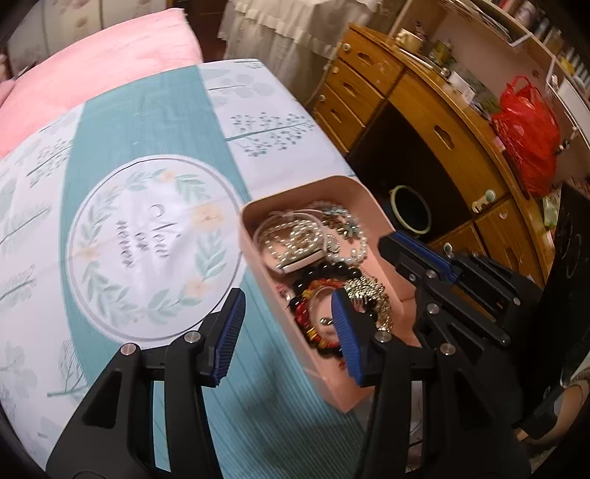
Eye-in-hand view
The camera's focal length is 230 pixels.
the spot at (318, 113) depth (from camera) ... 1035 millimetres
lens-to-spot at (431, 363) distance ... 61 millimetres
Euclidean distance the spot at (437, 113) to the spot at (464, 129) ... 102 millimetres
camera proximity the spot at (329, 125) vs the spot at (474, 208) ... the spot at (474, 208)
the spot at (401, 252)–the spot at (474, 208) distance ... 614 millimetres
